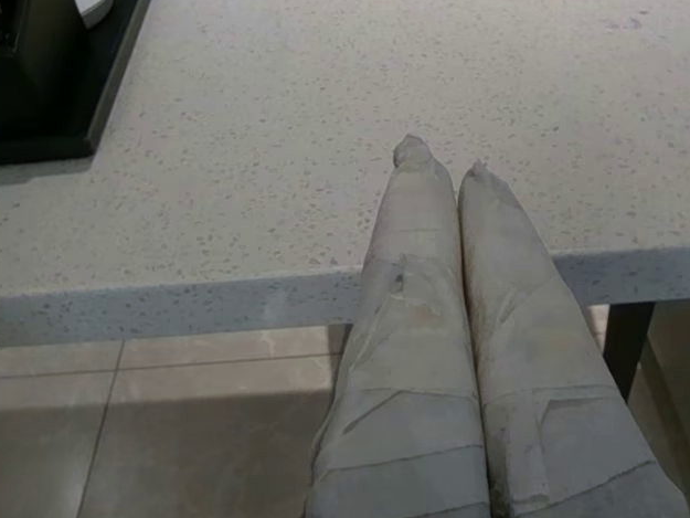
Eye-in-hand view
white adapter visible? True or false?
False
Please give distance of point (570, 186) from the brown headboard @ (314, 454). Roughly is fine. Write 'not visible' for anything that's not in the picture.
not visible
Could you estimate how far point (81, 1) is from the camera? Roughly is fine.
50 centimetres
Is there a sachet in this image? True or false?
False
